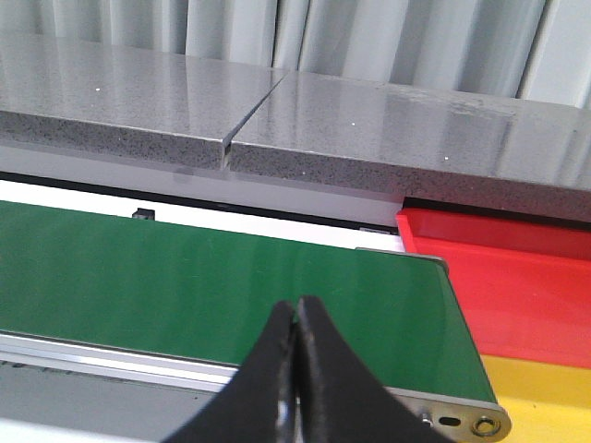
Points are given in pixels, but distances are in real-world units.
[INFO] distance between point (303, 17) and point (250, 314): 90.6 centimetres
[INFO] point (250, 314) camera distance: 29.6 centimetres
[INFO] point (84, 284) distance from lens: 30.3 centimetres
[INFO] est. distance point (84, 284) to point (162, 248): 6.5 centimetres
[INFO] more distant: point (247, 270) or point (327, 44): point (327, 44)
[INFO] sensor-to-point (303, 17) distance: 104.4 centimetres
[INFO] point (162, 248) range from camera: 35.3 centimetres
